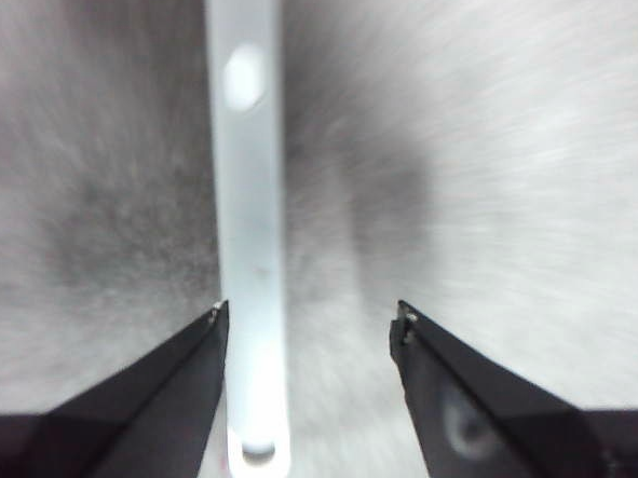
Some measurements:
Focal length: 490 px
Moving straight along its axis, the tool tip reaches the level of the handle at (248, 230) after 3 centimeters.
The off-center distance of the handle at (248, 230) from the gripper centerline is 2 centimeters to the left.
